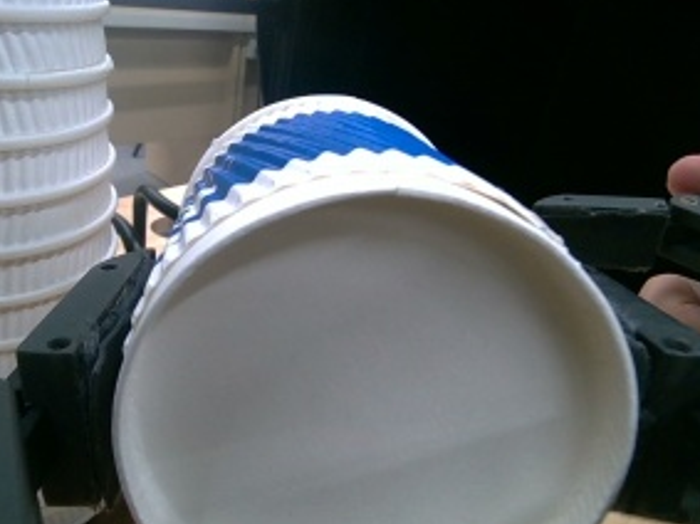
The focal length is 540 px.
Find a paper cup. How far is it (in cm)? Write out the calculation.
Position in the image: (374, 401)
Endpoints: (129, 342), (624, 342)
Apparent size = 624 - 129 = 495 px
Actual size ≈ 6.3 cm
Distance from the camera = focal length * actual size / apparent size = 540 * 6.3 / 495 = 6.9 cm
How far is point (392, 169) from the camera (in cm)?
6.6
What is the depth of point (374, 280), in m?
0.069
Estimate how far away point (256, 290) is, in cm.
6.9
